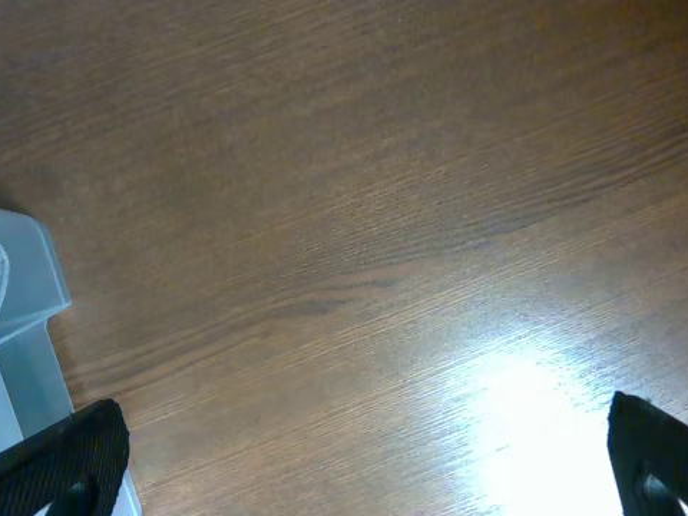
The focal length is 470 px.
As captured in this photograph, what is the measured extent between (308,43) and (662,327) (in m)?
0.34

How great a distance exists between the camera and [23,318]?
0.30 metres

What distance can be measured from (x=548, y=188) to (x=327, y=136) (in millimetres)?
167

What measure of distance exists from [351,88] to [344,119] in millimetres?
23

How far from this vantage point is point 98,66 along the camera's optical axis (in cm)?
31.2

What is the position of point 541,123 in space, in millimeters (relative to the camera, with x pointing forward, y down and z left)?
(340, -99, -146)

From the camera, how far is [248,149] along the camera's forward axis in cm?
32.4

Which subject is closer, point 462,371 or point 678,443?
point 678,443

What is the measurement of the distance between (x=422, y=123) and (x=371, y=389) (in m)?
0.20

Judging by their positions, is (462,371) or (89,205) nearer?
(89,205)

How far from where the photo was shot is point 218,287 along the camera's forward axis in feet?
1.07

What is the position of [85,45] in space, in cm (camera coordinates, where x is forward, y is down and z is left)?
(31.1, -14.3, 17.4)

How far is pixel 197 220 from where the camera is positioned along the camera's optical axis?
32.3 cm

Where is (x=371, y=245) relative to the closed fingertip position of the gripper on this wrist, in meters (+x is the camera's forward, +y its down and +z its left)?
(0.239, -0.043, -0.019)

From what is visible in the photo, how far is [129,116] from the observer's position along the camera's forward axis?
0.32 meters

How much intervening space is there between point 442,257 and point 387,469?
0.16m

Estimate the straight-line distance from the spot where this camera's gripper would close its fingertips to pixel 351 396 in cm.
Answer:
25.3

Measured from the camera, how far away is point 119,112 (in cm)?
31.5

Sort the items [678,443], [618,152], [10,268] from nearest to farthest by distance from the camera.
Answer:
[678,443] < [10,268] < [618,152]

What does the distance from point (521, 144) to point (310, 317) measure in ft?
0.65

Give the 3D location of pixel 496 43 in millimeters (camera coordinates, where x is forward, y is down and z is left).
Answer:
(334, -156, -111)

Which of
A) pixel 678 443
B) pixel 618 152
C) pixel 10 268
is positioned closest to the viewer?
pixel 678 443

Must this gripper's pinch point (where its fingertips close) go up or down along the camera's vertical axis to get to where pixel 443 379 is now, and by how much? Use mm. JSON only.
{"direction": "down", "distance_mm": 55}

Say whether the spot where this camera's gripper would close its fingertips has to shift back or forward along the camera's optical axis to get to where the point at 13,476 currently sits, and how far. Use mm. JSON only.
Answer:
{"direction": "back", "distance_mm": 30}

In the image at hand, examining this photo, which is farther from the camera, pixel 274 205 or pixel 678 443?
pixel 274 205

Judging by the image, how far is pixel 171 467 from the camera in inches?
13.01

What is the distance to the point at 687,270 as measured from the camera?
14.02 inches
